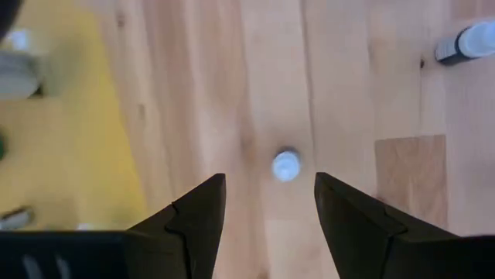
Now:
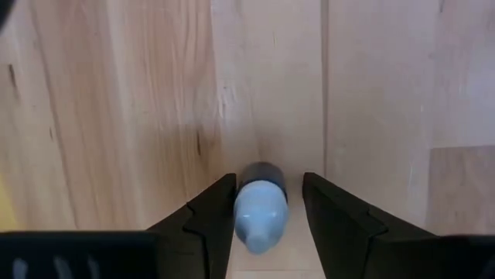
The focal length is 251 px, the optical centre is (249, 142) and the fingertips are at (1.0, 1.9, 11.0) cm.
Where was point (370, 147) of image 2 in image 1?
[340, 140]
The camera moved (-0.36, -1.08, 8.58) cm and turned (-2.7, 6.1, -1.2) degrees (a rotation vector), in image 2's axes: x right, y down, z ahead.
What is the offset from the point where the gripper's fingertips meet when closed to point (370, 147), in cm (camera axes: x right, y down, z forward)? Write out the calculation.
In image 1: (340, 140)
Lens distortion: small
Without the rotation = (340, 140) rotated by (2.7, -6.1, 1.2) degrees = (311, 130)
Parallax in x = 311 - 370 = -59 px
Pixels from centre = 311 - 249 = 62 px
Depth = (focal length × move right - pixels from centre × move ahead) / parallax = (251 × (-0.36) - 62 × 8.58) / (-59) = (-90.36 - 531.96) / (-59) = -622.32 / (-59) = 10.5 cm
Right of the camera = (x - centre x) × depth / focal length = (370 - 249) × 10.5 / 251 = 5.1 cm
Down from the camera = (y - centre y) × depth / focal length = (147 - 142) × 10.5 / 251 = 0.2 cm
Offset = (right, down, depth) - fingertips = (5.1, 0.2, 10.5) - (1.0, 1.9, 11.0) = (4.1, -1.7, -0.5) cm
Would closing now pinch that exact spot? maybe
